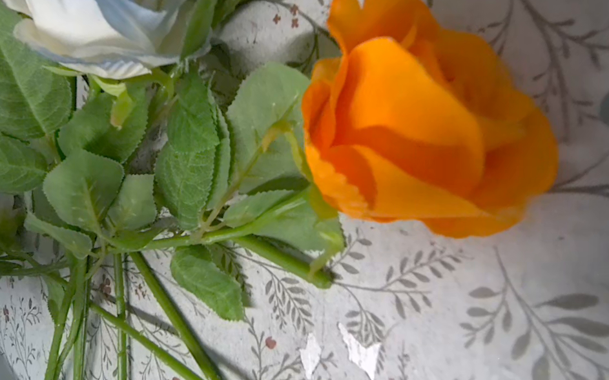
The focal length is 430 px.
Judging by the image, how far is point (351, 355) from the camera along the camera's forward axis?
0.566 feet

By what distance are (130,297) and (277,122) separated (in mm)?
182

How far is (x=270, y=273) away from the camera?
0.198 meters

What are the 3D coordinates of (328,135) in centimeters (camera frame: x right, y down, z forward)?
(0.5, -1.2, 10.6)

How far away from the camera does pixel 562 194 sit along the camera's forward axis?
0.412ft

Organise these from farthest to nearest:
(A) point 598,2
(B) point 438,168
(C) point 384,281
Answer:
(C) point 384,281 → (A) point 598,2 → (B) point 438,168

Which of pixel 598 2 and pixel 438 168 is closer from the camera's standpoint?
pixel 438 168

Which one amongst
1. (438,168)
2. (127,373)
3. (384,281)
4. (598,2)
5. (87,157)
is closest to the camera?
(438,168)

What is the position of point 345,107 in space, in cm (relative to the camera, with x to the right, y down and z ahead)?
(0.9, -1.9, 10.5)

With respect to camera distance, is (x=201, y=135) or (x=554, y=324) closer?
(x=554, y=324)

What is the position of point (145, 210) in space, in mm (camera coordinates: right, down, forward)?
(-88, 10, 233)

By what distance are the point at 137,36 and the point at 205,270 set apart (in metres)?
0.109

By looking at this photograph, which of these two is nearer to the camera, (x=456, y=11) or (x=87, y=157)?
(x=456, y=11)

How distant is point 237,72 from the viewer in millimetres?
204

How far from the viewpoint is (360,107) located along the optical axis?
0.338ft

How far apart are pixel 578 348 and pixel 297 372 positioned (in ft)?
0.352

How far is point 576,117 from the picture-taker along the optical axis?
0.123 m

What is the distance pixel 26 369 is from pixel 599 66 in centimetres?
50.4

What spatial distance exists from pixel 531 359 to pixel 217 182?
0.121m

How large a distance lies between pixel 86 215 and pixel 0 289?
0.339 m

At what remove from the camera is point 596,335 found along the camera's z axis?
123 millimetres

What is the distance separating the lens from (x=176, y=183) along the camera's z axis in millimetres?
191

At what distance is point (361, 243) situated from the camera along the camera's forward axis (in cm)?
16.7
